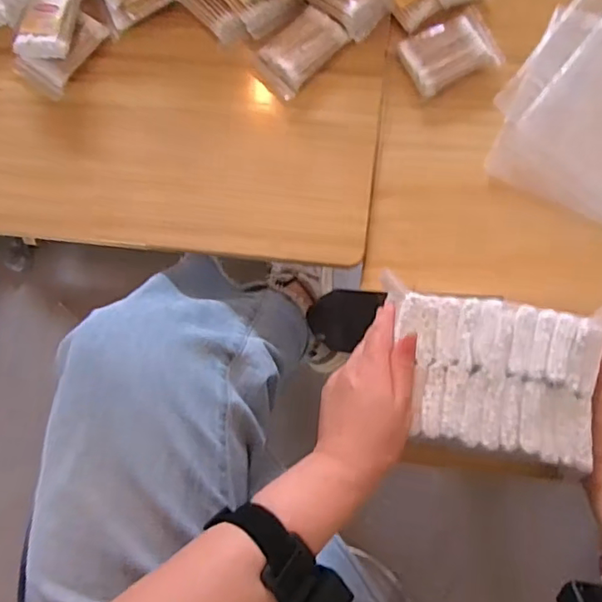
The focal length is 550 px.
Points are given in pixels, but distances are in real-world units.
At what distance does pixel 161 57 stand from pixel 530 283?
43.0 cm

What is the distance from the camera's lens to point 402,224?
0.534 m

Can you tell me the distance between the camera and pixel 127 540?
391 mm

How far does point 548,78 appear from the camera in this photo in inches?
21.05

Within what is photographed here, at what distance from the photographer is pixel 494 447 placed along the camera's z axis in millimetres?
420

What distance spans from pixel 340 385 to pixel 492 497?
2.294 feet

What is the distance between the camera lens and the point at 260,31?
0.545 m

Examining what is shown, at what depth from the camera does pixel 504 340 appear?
43.0 centimetres

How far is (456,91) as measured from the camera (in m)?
0.537

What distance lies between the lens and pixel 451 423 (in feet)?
1.389

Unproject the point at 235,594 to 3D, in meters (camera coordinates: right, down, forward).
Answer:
(-0.038, 0.173, 0.324)

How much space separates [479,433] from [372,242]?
204 millimetres

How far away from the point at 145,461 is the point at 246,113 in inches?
13.53

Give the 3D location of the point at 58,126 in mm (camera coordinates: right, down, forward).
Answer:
(-249, -179, 579)

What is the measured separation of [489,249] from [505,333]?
4.85 inches

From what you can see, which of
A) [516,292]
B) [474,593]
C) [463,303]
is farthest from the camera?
[474,593]

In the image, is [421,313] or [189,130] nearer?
[421,313]

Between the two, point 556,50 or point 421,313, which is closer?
point 421,313

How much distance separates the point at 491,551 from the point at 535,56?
81.2cm

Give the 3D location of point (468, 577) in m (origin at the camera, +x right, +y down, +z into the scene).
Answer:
(0.301, 0.496, 0.976)

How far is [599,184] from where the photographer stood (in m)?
0.522

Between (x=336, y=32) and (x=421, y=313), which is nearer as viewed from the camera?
(x=421, y=313)

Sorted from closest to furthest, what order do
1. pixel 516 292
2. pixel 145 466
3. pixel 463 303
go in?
pixel 145 466 < pixel 463 303 < pixel 516 292
